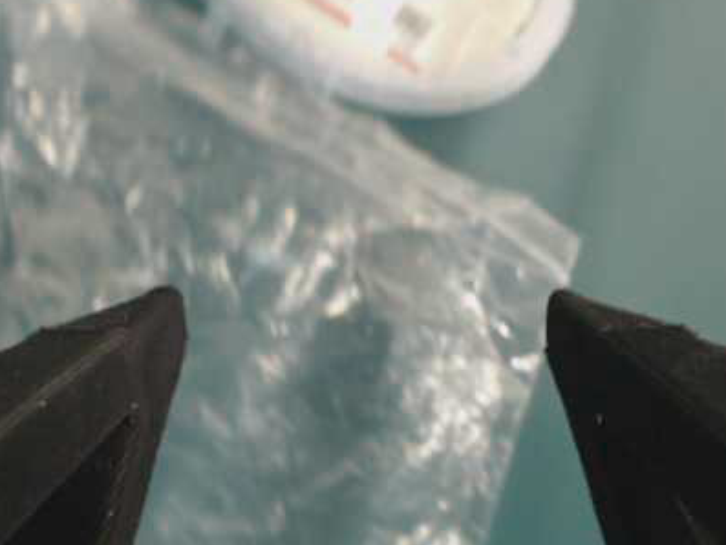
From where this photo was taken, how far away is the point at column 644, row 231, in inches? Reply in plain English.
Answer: The point at column 644, row 231 appears at a camera distance of 19.0in.
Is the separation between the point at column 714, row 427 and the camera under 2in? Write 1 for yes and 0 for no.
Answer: 0
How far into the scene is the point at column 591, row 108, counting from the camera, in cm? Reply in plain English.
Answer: From the lens, the point at column 591, row 108 is about 50.6cm away.
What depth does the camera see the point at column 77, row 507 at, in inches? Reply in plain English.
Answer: The z-distance from the camera to the point at column 77, row 507 is 5.1in.
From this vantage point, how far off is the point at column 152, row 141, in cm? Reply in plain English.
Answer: The distance between the lens and the point at column 152, row 141 is 41.6cm.
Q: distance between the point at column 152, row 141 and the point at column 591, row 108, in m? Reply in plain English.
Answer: The point at column 591, row 108 lies at a distance from the point at column 152, row 141 of about 0.198m.
